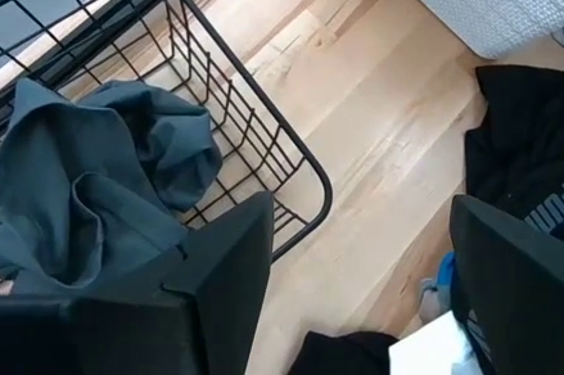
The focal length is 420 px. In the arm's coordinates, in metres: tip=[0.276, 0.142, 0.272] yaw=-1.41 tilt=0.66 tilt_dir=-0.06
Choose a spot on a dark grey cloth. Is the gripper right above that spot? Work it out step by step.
Dark grey cloth: pixel (94, 184)
Where the gripper would land: (288, 257)
Gap right in the image ≈ -0.126 m
Gap up in the image ≈ 0.038 m
Image right, in the arm's axes = (cos(yaw), sin(yaw)) = (cos(-1.41), sin(-1.41)) = (0.160, -0.987)
Image up, in the arm's axes = (-sin(yaw), cos(yaw)) = (0.987, 0.160)
Move = gap right × image right + gap up × image up = -0.126 × (0.160, -0.987) + 0.038 × (0.987, 0.160) = (0.017, 0.130) m
Goal = tip + move = (0.276, 0.142) + (0.017, 0.130) = (0.293, 0.272) m
Distance to move = √(0.017² + 0.130²) = 0.131 m
Lined up (within 0.02 m)? 0.131 ≥ 0.02, so no
